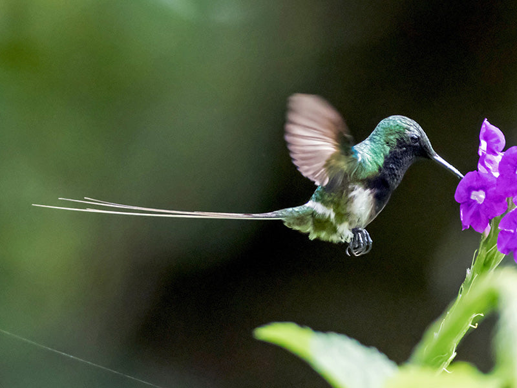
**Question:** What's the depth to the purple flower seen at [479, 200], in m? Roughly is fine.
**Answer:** Around 0.22 meters.

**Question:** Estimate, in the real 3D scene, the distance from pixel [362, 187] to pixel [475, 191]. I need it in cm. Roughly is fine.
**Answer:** Around 7 centimeters.

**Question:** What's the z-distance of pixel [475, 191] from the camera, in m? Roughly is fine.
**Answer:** Around 0.22 meters.

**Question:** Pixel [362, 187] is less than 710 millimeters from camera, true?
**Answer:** Yes.

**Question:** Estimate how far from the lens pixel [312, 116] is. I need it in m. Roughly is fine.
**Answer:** Around 0.25 meters.

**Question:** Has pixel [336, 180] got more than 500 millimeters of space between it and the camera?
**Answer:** No.

